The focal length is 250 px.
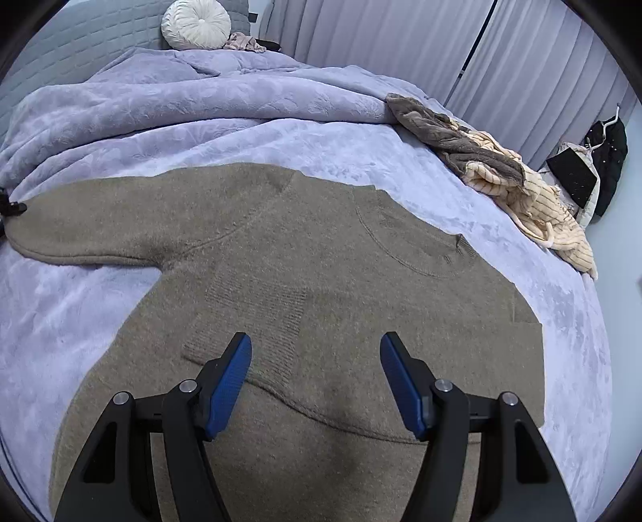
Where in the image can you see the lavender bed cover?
[80, 313]

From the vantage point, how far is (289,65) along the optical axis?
0.89 meters

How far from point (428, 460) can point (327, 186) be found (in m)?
0.28

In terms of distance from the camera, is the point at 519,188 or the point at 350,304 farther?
the point at 519,188

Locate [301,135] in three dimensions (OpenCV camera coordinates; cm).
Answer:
(-2.1, -22.7, 35.8)

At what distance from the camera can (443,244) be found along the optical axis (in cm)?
28.1

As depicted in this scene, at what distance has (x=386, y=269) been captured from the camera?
238 millimetres

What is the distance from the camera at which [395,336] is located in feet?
0.36

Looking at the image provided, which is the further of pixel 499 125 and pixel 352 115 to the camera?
pixel 499 125

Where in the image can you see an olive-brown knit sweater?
(329,280)

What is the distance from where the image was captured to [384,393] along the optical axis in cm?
16.5

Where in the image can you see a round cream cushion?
[196, 24]

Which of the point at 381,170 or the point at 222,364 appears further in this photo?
the point at 381,170

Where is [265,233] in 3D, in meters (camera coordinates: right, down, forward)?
(-0.046, -0.038, 0.228)

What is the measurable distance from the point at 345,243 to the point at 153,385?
0.689 ft

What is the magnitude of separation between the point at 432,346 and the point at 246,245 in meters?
0.19

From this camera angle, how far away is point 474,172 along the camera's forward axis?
39.6 cm

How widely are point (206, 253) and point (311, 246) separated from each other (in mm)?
98

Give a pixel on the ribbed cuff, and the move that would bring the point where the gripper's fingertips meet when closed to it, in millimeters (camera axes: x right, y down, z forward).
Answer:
[257,317], offset (-44, -5, 51)

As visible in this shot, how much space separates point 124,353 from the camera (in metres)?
0.13

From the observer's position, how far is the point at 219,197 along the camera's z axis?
23.5cm
